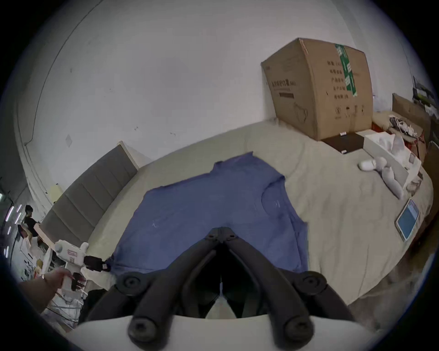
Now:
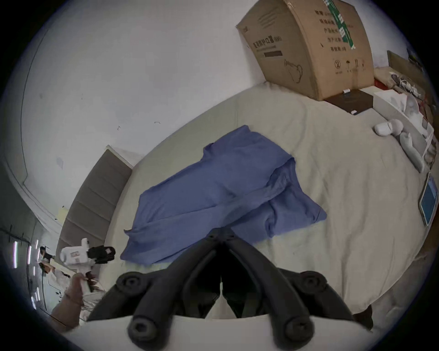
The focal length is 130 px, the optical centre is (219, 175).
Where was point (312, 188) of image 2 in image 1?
[297, 205]
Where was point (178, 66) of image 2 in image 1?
[204, 88]
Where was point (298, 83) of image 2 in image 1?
[302, 124]
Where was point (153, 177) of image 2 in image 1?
[161, 180]
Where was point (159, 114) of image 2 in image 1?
[176, 127]
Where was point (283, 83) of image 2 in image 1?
[290, 122]
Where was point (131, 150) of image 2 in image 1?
[141, 152]
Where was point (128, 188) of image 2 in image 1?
[131, 185]
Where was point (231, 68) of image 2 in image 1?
[248, 100]
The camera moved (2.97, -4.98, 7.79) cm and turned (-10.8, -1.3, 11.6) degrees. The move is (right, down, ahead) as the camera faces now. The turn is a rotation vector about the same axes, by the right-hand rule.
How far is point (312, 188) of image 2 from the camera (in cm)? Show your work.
In image 1: (297, 205)
Lens distortion: too large to triangulate
Estimated depth ≈ 22.6 cm
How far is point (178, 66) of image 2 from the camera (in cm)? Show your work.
In image 1: (204, 88)
Lens distortion: too large to triangulate
Estimated depth ≈ 67.7 cm
